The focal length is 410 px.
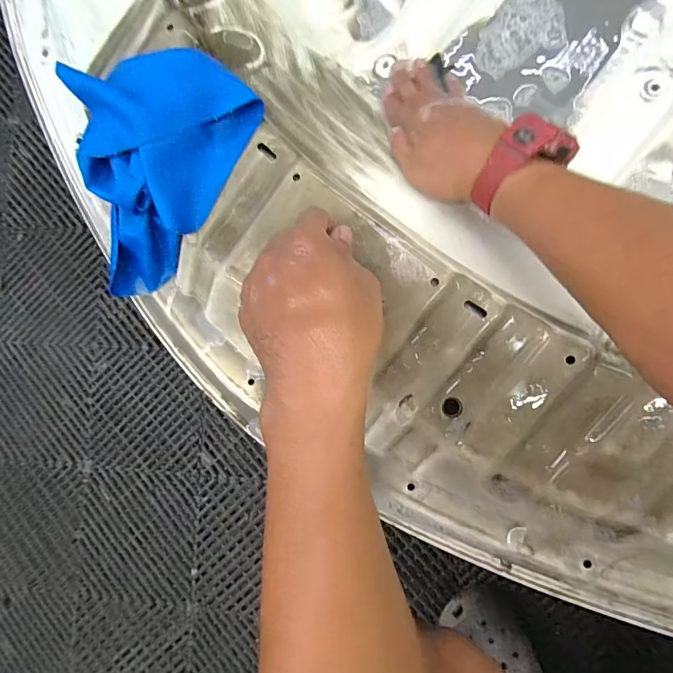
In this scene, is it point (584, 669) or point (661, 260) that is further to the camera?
point (584, 669)

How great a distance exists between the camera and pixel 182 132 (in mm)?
357

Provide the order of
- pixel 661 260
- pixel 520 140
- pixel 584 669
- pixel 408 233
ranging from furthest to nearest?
pixel 584 669, pixel 408 233, pixel 520 140, pixel 661 260

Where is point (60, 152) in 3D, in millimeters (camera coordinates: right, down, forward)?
(-298, -199, 448)

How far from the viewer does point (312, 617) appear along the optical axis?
19.4 centimetres

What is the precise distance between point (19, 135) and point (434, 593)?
1022 mm

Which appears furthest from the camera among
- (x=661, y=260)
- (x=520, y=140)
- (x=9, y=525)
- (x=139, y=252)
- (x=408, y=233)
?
(x=9, y=525)

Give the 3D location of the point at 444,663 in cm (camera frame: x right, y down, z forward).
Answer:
(7.3, 22.1, 28.0)

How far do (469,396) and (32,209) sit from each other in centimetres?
81.3

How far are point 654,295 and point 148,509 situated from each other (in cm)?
71.6

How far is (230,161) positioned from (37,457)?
2.097 ft

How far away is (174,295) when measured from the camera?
0.42 m

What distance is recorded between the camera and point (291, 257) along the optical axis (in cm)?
24.8

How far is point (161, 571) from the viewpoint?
654mm

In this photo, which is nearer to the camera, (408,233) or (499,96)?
(408,233)

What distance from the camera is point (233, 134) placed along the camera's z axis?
0.37 meters

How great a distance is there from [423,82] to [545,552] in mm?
451

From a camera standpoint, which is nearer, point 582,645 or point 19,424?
point 582,645

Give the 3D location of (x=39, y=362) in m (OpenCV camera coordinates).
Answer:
(-0.513, 0.044, 0.716)

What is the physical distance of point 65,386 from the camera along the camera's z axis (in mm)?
706

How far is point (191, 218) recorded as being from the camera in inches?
14.68

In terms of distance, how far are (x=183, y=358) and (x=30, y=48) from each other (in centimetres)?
37.8

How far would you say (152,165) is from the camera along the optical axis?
0.35 m
